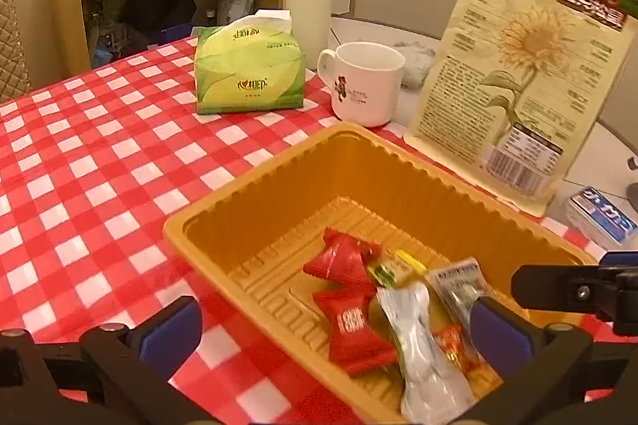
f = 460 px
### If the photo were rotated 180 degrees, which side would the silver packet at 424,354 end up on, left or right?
Left

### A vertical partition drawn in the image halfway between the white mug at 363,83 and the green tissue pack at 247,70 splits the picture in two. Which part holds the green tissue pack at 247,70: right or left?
Left

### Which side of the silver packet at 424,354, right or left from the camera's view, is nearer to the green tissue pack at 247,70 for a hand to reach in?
Left

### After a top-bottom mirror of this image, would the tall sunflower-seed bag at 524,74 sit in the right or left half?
Right

